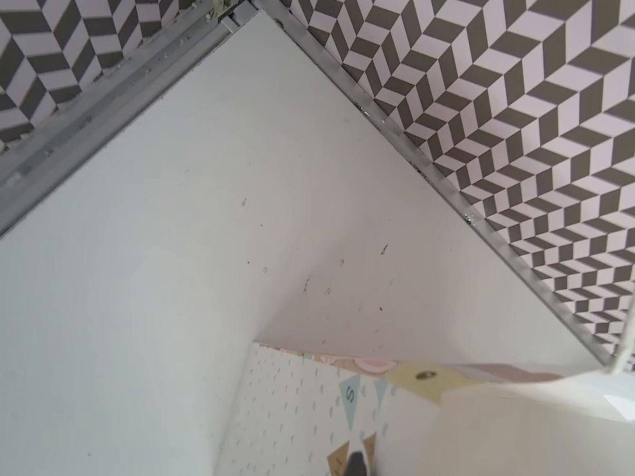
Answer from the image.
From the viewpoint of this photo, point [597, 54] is 255 millimeters away.
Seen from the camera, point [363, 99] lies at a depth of 426 millimeters.
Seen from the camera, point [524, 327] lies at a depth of 435 millimeters.
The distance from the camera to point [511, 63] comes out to 301 millimeters.
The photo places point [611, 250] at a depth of 369 millimeters.
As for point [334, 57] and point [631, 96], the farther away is point [334, 57].
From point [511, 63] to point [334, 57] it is 197 millimeters.
